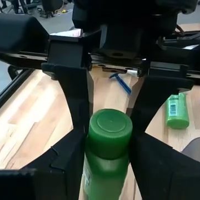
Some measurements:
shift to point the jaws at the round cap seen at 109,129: 0.0 centimeters right, 1.0 centimeters up
